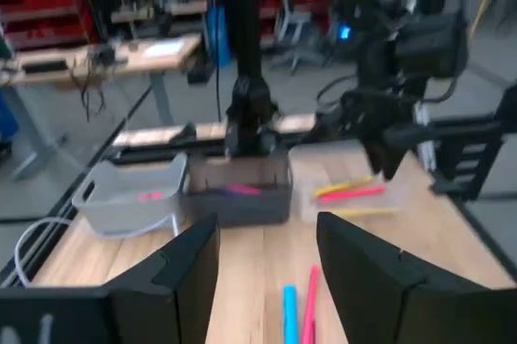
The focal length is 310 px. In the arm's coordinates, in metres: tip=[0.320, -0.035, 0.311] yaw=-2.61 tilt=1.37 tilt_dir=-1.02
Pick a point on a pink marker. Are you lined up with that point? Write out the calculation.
Pink marker: pixel (307, 324)
Where the gripper would land if lowered straight down: below the picture
Offset right in the picture: about 0.043 m
Offset up in the picture: about 0.152 m
Picture right, in the arm's axes = (cos(yaw), sin(yaw)) = (cos(-2.61), sin(-2.61)) = (-0.862, -0.507)
Picture up, in the arm's axes = (-sin(yaw), cos(yaw)) = (0.507, -0.862)
Move = offset right * picture right + offset up * picture up = 0.043 * (-0.862, -0.507) + 0.152 * (0.507, -0.862) = (0.040, -0.153) m
Goal = tip + move = (0.320, -0.035) + (0.040, -0.153) = (0.360, -0.188) m
Length of the move = sqrt(0.040^2 + (-0.153)^2) = 0.158 m
Lined up (within 0.02 m)? 0.158 >= 0.02, so no
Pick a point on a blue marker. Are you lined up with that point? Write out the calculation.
Blue marker: pixel (290, 305)
Where the gripper would land if lowered straight down: below the picture
Offset right in the picture: about 0.024 m
Offset up in the picture: about 0.174 m
Picture right, in the arm's axes = (cos(yaw), sin(yaw)) = (cos(-2.61), sin(-2.61)) = (-0.862, -0.507)
Picture up, in the arm's axes = (-sin(yaw), cos(yaw)) = (0.507, -0.862)
Move = offset right * picture right + offset up * picture up = 0.024 * (-0.862, -0.507) + 0.174 * (0.507, -0.862) = (0.068, -0.162) m
Goal = tip + move = (0.320, -0.035) + (0.068, -0.162) = (0.388, -0.197) m
Length of the move = sqrt(0.068^2 + (-0.162)^2) = 0.176 m
Lined up (within 0.02 m)? 0.176 >= 0.02, so no
